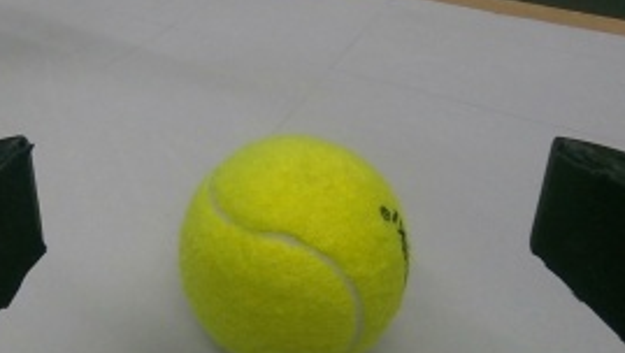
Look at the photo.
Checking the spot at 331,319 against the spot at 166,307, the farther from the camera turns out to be the spot at 166,307.
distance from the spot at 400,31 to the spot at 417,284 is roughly 22.0 cm
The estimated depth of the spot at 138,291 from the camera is 17.0 cm.
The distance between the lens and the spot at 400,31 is 35.7 cm.
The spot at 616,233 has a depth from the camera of 8.4 cm.
